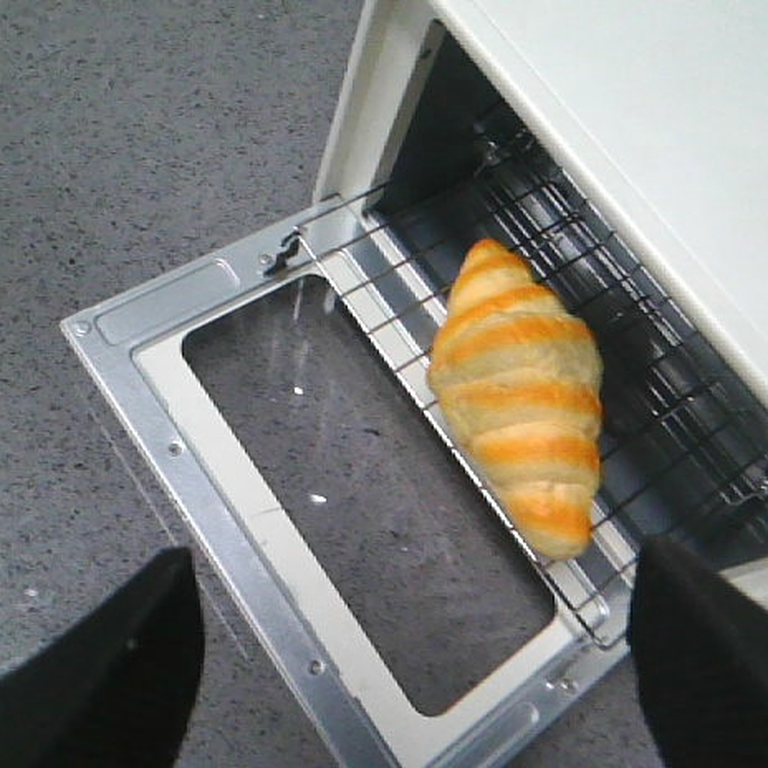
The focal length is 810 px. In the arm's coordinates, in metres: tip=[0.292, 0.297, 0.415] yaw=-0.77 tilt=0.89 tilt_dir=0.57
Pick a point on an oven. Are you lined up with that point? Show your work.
Oven: at (720, 174)
Spot straight below the gripper: (256, 757)
Offset right in the picture ≈ 0.146 m
Offset up in the picture ≈ 0.189 m
Picture right, in the arm's axes = (cos(yaw), sin(yaw)) = (cos(-0.77), sin(-0.77)) = (0.718, -0.696)
Picture up, in the arm's axes = (-sin(yaw), cos(yaw)) = (0.696, 0.718)
Move = offset right × picture right + offset up × picture up = 0.146 × (0.718, -0.696) + 0.189 × (0.696, 0.718) = (0.236, 0.034) m
Goal = tip + move = (0.292, 0.297) + (0.236, 0.034) = (0.528, 0.331) m
Distance to move = √(0.236² + 0.034²) = 0.238 m
Lined up (within 0.02 m)? 0.238 ≥ 0.02, so no
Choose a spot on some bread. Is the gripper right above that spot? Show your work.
Bread: at (513, 373)
Spot straight below the gripper: (256, 757)
Offset right in the picture ≈ 0.089 m
Offset up in the picture ≈ 0.141 m
Picture right, in the arm's axes = (cos(yaw), sin(yaw)) = (cos(-0.77), sin(-0.77)) = (0.718, -0.696)
Picture up, in the arm's axes = (-sin(yaw), cos(yaw)) = (0.696, 0.718)
Move = offset right × picture right + offset up × picture up = 0.089 × (0.718, -0.696) + 0.141 × (0.696, 0.718) = (0.162, 0.039) m
Goal = tip + move = (0.292, 0.297) + (0.162, 0.039) = (0.454, 0.336) m
Distance to move = √(0.162² + 0.039²) = 0.167 m
Lined up (within 0.02 m)? 0.167 ≥ 0.02, so no
